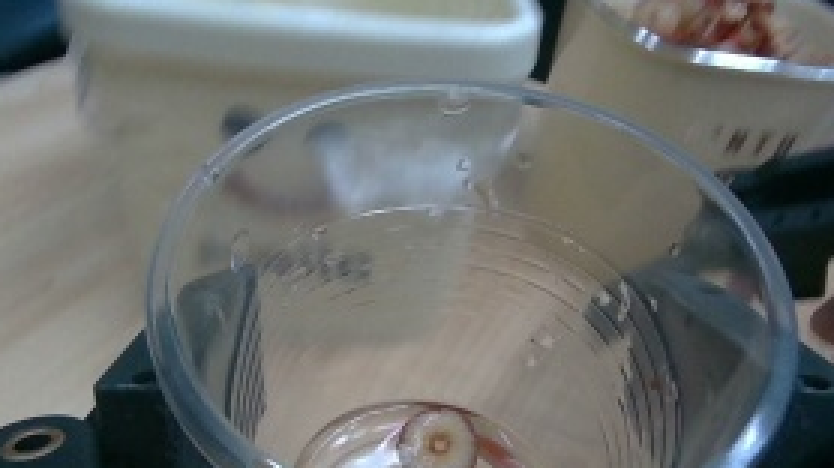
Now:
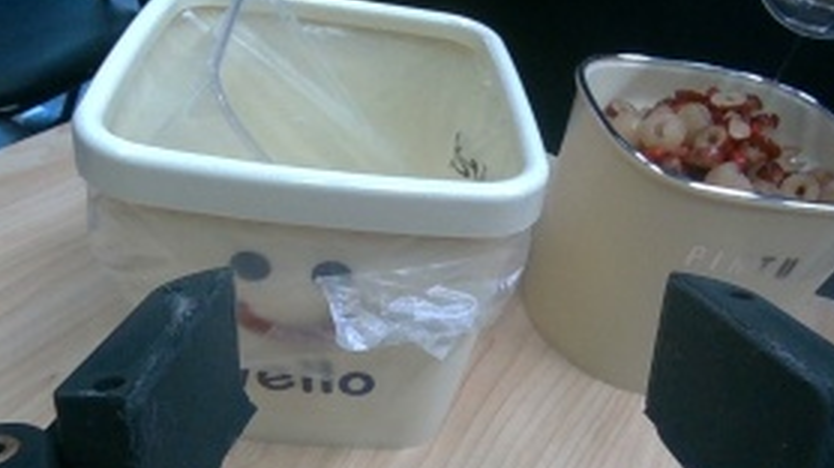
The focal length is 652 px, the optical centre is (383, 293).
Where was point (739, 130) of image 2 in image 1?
[736, 8]
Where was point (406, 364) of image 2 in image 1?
[405, 248]
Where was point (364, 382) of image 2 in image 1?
[362, 262]
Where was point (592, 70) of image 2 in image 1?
out of view
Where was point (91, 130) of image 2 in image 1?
out of view
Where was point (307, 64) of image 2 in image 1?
out of view
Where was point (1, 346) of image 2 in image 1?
out of view
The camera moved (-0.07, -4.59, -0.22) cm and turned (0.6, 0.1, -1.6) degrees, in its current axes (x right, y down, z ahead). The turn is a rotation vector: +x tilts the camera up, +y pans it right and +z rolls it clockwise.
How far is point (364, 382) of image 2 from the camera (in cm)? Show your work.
In image 1: (362, 262)
Lens distortion: small
Without the rotation = (362, 262) rotated by (-0.6, -0.1, 1.6) degrees = (362, 268)
Disparity in y = 268 − 382 = -114 px
Pixels from centre = 268 − 293 = -25 px
Depth = (focal length × move down − pixels from centre × move ahead) ÷ disparity = (652 × (-4.59) − (-25) × (-0.22)) ÷ (-114) = (-2992.68 − 5.5) ÷ (-114) = -2998.18 ÷ (-114) = 26.3 cm
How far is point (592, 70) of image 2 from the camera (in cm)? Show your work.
In image 1: out of view, so can't triangulate
Estimated depth ≈ 34.5 cm
